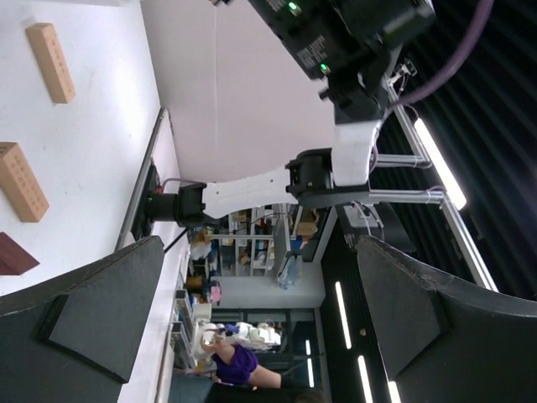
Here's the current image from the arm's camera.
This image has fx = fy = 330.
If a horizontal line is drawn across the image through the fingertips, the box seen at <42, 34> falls above it.
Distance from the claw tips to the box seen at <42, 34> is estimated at 0.321 metres.
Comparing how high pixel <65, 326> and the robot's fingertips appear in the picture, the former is lower.
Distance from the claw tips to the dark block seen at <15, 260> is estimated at 0.243 metres.
